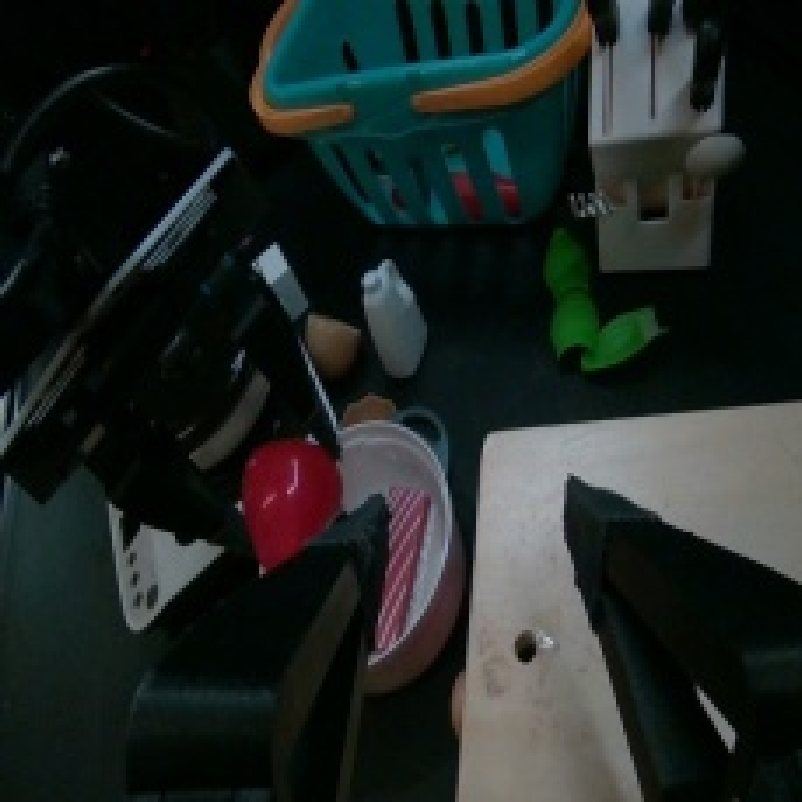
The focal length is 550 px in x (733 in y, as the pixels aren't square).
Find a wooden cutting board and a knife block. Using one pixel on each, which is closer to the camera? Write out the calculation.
Wooden cutting board: at (548, 800), depth ≈ 17.7 cm
Knife block: at (642, 124), depth ≈ 31.2 cm
Compare the depths: 17.7 < 31.2
Closer: wooden cutting board
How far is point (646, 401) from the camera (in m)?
0.359
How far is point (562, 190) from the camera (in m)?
0.465
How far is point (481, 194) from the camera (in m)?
0.433
